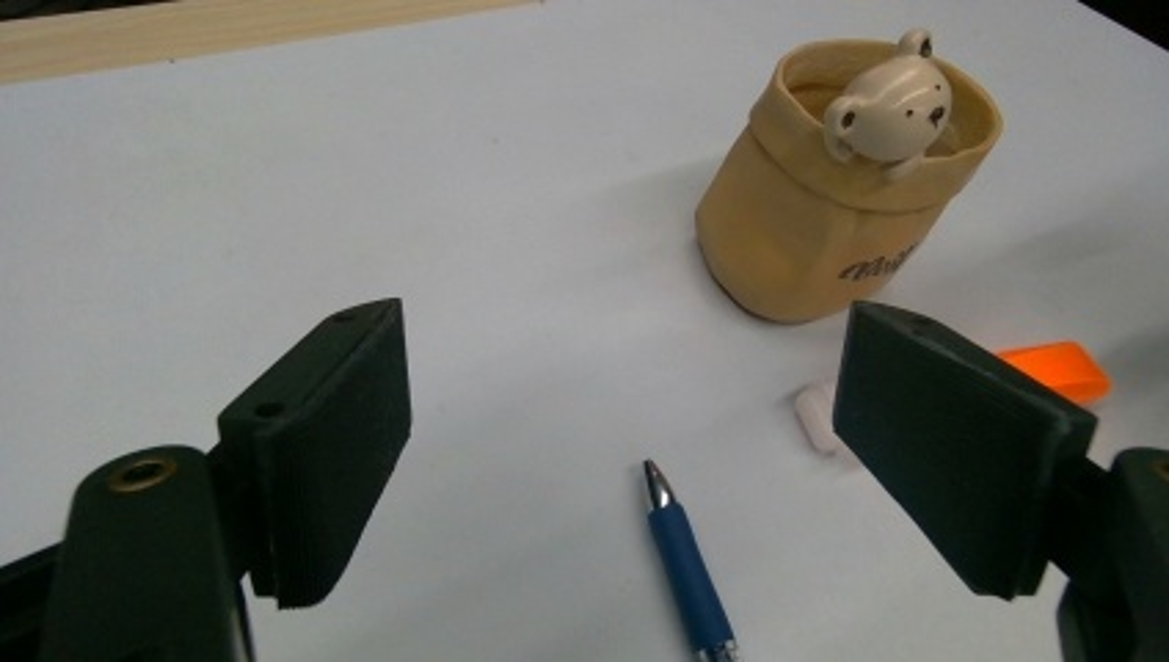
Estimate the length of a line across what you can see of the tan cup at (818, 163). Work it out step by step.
Real span ~ 7.4 cm
Edges: (752, 114), (921, 241)
Span in the image = sqrt((921 - 752)**2 + (241 - 114)**2) = 211 px
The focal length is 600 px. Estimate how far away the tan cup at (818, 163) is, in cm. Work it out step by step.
Depth = focal length * real span / span in the image = 600 * 7.4 / 211 = 21.0 cm
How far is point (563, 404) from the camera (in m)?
0.203
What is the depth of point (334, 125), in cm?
27.2
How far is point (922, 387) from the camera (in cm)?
8.6
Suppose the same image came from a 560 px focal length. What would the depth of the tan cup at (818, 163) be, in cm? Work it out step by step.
Depth = focal length * real span / span in the image = 560 * 7.4 / 211 = 19.6 cm
